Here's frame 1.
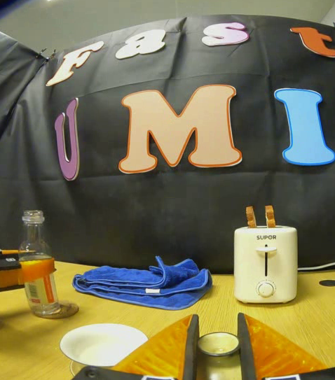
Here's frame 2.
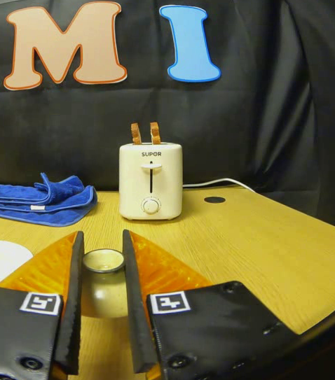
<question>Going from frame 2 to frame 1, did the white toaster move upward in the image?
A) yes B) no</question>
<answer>B</answer>
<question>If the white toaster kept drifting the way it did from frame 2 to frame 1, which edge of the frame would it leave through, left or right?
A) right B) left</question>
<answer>A</answer>
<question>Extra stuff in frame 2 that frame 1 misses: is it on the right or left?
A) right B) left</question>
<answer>A</answer>
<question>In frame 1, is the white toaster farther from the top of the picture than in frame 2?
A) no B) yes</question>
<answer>B</answer>
